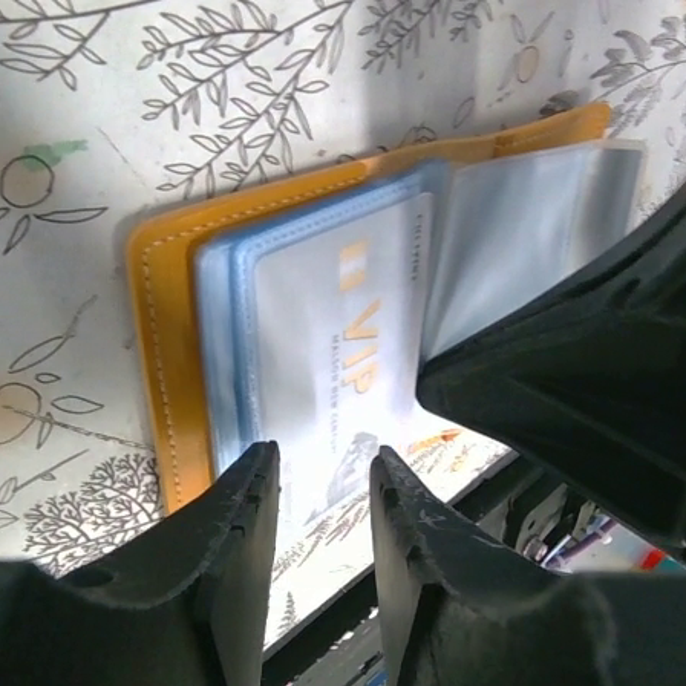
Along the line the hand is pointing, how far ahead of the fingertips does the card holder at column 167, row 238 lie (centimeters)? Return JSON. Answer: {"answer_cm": 1.6}
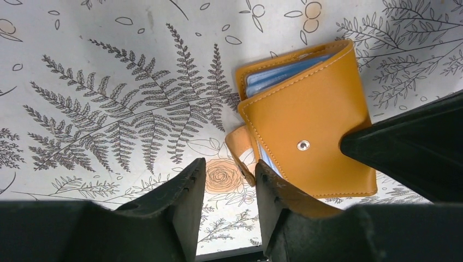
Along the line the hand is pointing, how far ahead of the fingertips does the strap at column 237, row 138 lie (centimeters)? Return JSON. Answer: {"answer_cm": 2.7}
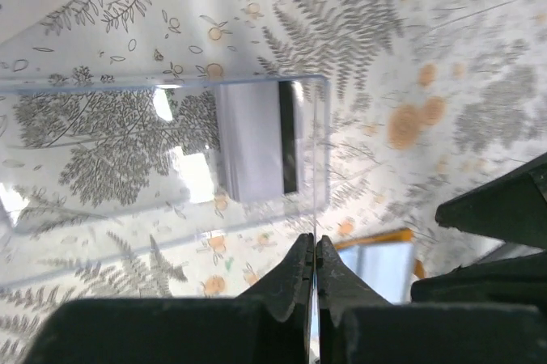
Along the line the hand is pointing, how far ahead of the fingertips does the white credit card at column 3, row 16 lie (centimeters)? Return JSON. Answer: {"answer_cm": 11.0}
